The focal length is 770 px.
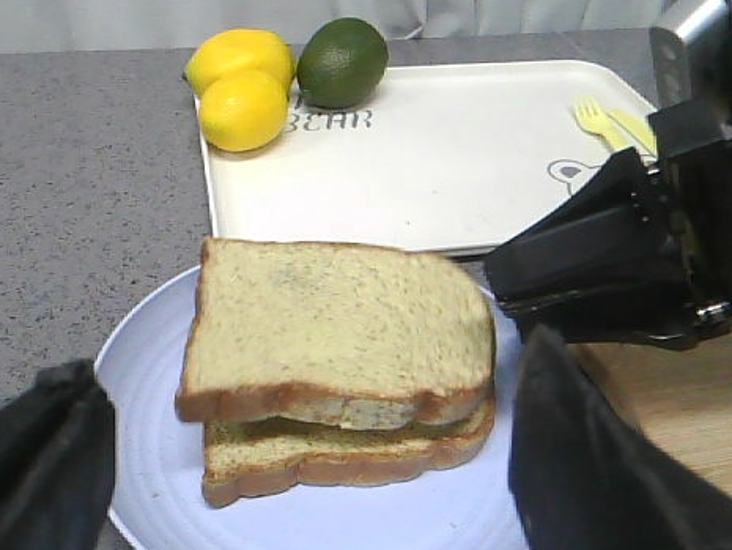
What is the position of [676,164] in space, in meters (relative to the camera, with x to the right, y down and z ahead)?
(0.104, -0.037, 0.266)

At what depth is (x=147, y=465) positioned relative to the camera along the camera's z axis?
0.341m

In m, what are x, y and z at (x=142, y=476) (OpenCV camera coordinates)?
(-0.097, 0.087, 0.335)

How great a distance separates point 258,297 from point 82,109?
341 mm

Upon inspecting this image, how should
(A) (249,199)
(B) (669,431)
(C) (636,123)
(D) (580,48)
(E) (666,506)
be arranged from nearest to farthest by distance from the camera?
(E) (666,506) < (B) (669,431) < (A) (249,199) < (C) (636,123) < (D) (580,48)

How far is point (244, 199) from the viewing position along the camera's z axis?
52.5 cm

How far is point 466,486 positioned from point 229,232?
226 millimetres

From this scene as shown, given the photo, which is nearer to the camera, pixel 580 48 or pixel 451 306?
pixel 451 306

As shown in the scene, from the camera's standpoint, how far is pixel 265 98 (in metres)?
0.550

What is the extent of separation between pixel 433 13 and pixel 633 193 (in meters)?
0.522

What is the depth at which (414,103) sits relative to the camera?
2.148 feet

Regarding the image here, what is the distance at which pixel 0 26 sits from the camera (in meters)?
0.663

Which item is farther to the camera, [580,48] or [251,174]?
[580,48]

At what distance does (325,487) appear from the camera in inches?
13.77

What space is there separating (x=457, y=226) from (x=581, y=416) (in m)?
0.428

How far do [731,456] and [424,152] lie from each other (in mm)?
312

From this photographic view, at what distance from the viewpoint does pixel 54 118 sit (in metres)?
0.596

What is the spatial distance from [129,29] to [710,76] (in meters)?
0.533

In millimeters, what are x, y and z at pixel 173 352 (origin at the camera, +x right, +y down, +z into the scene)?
(-98, 39, 391)

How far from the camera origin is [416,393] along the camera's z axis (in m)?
0.327

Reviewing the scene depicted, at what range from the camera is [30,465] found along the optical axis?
3.34 inches

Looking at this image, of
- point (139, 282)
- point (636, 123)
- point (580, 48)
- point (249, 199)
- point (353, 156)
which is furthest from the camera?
point (580, 48)

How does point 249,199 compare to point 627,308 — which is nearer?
point 627,308
